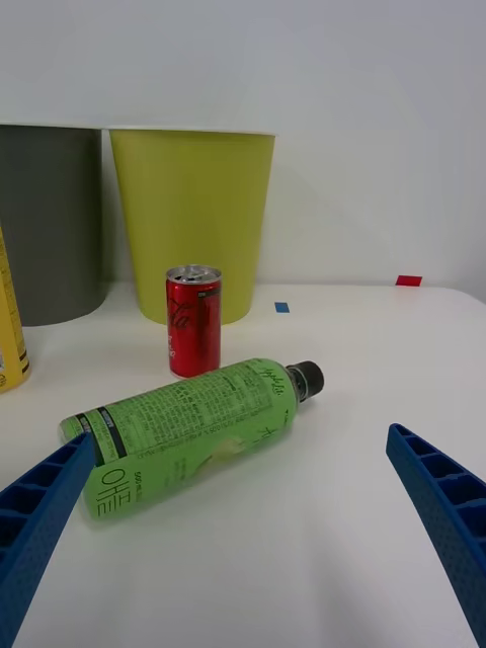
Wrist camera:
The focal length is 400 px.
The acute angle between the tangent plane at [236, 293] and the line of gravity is 4 deg.
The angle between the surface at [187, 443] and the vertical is 21 deg.
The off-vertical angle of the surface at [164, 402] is 79 deg.
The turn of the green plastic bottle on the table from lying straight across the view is 34 deg.
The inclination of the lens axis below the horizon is 25 deg.
